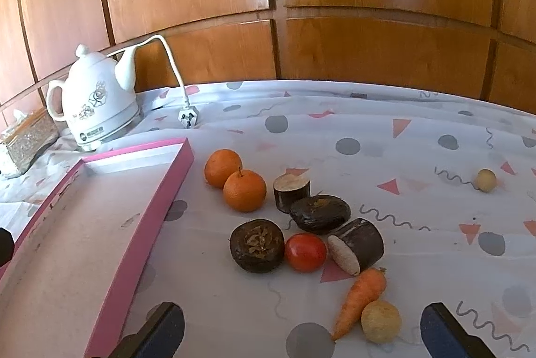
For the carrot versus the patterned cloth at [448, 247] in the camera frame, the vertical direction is down.
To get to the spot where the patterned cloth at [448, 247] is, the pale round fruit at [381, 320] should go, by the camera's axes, 79 millimeters right, 36 millimeters up and 65 millimeters forward.
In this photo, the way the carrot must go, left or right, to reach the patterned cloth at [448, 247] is right.
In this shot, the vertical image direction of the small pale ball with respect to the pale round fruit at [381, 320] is up.
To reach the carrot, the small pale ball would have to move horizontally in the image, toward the left.
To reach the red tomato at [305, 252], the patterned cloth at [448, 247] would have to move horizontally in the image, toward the left.
